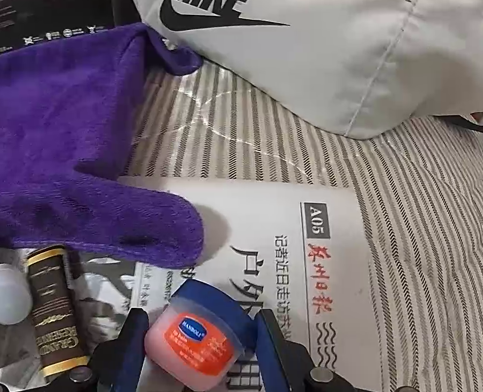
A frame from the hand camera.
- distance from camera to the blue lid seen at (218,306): 10.4 centimetres
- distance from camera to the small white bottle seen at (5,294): 9.3 centimetres
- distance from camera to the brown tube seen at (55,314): 10.2 centimetres
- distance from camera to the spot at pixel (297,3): 16.7 centimetres
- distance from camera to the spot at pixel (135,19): 33.2 centimetres
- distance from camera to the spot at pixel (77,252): 13.2 centimetres
